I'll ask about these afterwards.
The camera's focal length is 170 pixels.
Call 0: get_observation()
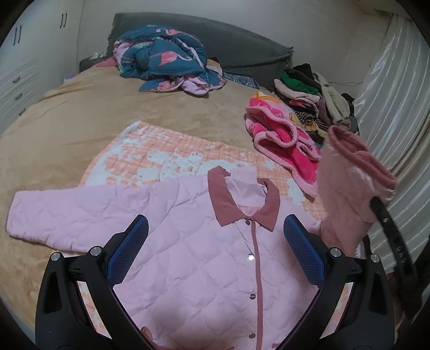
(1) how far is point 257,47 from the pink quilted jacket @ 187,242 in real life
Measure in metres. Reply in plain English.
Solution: The real-world distance between the pink quilted jacket @ 187,242 and point 257,47 is approximately 1.992 meters.
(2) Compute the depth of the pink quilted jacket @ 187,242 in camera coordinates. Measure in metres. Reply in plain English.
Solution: The distance from the camera to the pink quilted jacket @ 187,242 is 0.335 meters.
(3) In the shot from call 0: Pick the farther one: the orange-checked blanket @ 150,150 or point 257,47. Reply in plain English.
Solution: Of the orange-checked blanket @ 150,150 and point 257,47, the camera is farther from point 257,47.
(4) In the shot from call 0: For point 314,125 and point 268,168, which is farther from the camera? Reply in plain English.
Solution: In terms of distance to the camera, between point 314,125 and point 268,168 the larger belongs to point 314,125.
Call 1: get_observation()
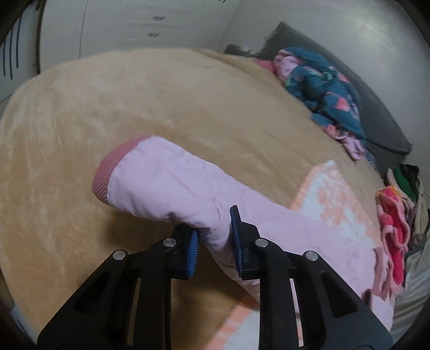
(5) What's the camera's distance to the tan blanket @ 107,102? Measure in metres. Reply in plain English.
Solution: Along the camera's viewing axis, the tan blanket @ 107,102 is 0.296 meters out.
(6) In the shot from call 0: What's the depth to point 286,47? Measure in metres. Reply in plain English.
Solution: Along the camera's viewing axis, point 286,47 is 1.459 meters out.
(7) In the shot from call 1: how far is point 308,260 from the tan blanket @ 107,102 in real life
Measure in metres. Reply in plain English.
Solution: Straight-line distance, the tan blanket @ 107,102 to point 308,260: 0.421 meters.
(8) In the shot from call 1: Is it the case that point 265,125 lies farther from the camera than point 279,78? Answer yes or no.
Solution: no
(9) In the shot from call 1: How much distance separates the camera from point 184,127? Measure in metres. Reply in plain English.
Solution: The estimated depth of point 184,127 from the camera is 0.334 meters.
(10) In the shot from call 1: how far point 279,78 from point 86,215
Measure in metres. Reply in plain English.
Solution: Between point 279,78 and point 86,215, the distance is 1.499 meters.
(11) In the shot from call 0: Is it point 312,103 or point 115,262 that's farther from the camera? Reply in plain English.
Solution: Of the two, point 312,103 and point 115,262, the farther is point 312,103.
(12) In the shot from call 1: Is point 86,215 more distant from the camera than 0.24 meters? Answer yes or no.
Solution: no
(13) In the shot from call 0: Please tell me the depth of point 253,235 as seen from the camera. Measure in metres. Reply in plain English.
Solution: The distance between the lens and point 253,235 is 0.397 meters.
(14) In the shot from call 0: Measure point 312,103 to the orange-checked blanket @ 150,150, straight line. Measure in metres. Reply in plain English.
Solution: The distance from point 312,103 to the orange-checked blanket @ 150,150 is 1.579 meters.
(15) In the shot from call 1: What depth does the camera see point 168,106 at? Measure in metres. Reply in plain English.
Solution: In camera coordinates, point 168,106 has a depth of 0.361 meters.
